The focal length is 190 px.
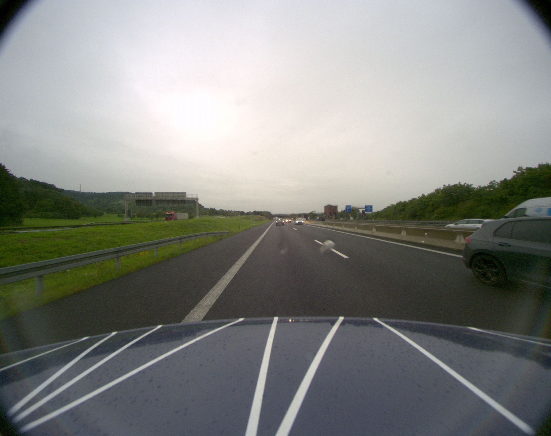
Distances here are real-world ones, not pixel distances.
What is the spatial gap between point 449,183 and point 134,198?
95.9 metres

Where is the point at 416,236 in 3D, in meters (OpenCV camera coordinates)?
(7.56, 0.87, 10.41)

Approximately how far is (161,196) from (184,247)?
175 feet

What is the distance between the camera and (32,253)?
762 centimetres

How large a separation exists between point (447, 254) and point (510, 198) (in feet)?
199

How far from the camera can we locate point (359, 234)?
55.0 ft

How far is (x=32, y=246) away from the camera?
27.4 ft

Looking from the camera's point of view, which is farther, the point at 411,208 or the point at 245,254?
the point at 411,208

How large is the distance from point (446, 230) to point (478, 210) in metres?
61.6

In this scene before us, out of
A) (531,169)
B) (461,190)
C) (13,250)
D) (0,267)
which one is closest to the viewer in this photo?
(0,267)

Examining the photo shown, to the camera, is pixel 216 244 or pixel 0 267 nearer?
pixel 0 267

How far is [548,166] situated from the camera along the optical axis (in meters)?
39.7

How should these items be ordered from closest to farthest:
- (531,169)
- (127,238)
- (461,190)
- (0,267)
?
(0,267) < (127,238) < (531,169) < (461,190)

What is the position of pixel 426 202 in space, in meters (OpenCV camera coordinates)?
(57.01, -6.70, 73.70)

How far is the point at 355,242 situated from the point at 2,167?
99.1m

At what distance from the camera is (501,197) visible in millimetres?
44391

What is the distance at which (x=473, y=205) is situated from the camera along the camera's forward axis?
49.7 metres

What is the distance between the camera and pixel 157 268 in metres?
7.01

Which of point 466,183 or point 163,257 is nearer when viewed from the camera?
point 163,257

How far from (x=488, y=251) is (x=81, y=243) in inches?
601

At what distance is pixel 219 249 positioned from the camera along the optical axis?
35.6 ft

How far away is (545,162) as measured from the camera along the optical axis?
40431 mm

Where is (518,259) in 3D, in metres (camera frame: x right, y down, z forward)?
(4.37, 0.70, 3.50)
